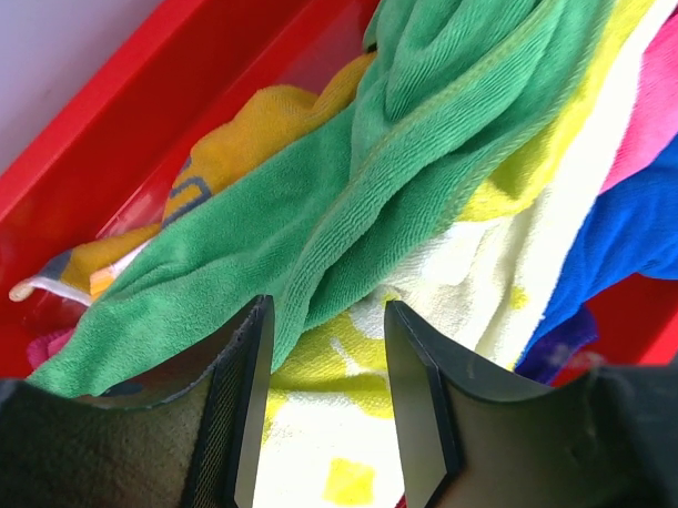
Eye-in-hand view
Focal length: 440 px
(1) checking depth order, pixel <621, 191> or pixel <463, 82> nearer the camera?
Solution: Pixel <463, 82>.
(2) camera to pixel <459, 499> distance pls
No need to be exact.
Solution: 3 inches.
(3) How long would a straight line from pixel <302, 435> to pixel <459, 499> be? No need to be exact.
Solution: 5 inches.
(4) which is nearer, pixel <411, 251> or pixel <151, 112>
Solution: Pixel <411, 251>.
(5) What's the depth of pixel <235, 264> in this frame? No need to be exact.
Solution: 8 inches.
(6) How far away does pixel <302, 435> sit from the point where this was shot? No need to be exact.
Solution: 7 inches.
